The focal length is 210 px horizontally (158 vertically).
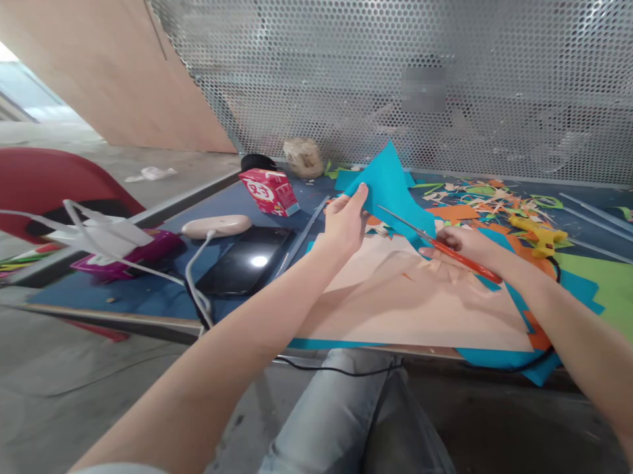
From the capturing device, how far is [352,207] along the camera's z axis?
0.823ft

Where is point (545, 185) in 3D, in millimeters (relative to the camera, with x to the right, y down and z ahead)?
(638, -198, 417)

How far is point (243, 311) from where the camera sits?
9.63 inches

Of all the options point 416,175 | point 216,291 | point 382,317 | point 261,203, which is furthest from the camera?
point 416,175

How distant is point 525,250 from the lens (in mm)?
264

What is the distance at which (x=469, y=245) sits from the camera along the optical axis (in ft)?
0.68

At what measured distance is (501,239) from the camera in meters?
0.30

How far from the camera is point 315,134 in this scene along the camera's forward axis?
0.62m

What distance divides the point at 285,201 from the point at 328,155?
0.968 feet

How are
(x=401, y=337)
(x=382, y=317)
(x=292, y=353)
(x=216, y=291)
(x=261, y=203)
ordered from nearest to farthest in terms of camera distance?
(x=401, y=337) → (x=382, y=317) → (x=216, y=291) → (x=261, y=203) → (x=292, y=353)

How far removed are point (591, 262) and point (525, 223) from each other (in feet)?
0.44

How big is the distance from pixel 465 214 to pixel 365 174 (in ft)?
0.92

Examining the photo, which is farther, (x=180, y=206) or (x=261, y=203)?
(x=180, y=206)

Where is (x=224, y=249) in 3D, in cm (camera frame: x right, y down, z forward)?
(-13.9, 2.6, 41.9)

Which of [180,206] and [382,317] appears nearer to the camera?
[382,317]

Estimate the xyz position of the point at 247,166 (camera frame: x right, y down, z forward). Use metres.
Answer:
(-0.158, -0.234, 0.612)

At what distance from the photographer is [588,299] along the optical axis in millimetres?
182

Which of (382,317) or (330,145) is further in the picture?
(330,145)

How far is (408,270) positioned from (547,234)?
282mm

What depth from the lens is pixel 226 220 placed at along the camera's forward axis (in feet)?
1.46

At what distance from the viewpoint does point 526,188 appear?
1.376 ft

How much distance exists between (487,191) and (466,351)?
0.47 metres

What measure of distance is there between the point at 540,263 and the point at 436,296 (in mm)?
209
